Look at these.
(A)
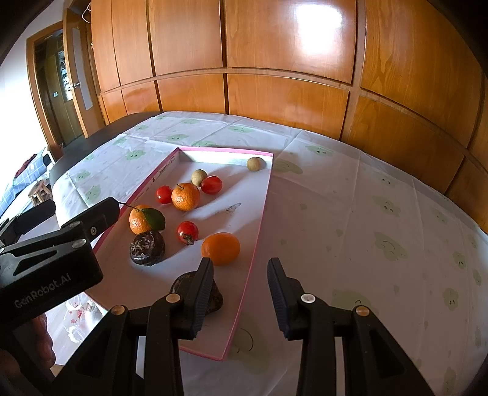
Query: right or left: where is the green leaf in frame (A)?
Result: Left.
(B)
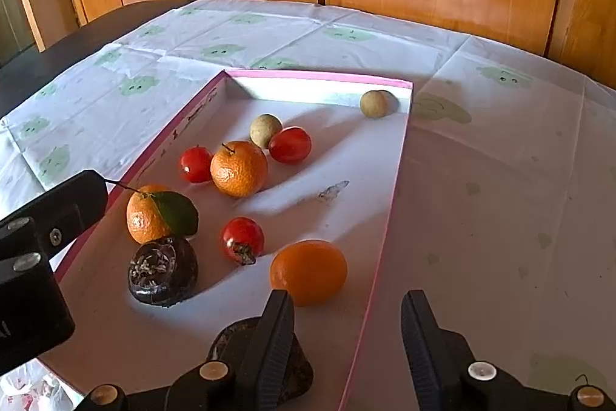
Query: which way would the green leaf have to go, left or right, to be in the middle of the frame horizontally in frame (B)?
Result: Right.
